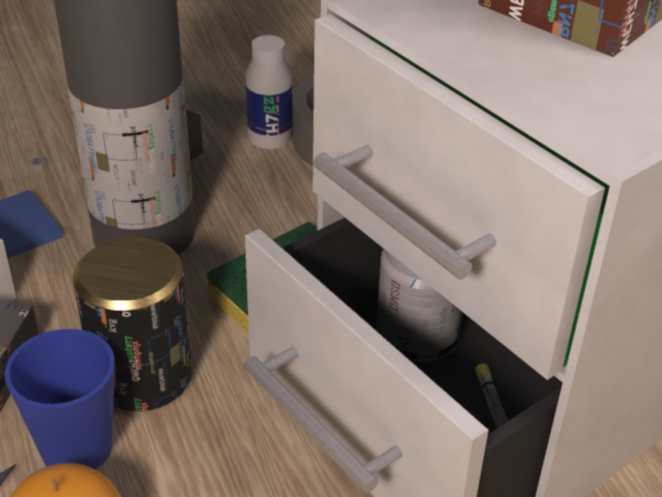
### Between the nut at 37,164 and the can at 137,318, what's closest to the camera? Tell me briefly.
The nearer one is the can.

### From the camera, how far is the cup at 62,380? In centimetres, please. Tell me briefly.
73.5 centimetres, roughly.

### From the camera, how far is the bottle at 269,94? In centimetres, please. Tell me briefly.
Estimated at 98.2 centimetres.

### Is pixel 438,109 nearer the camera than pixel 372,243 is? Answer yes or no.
Yes.

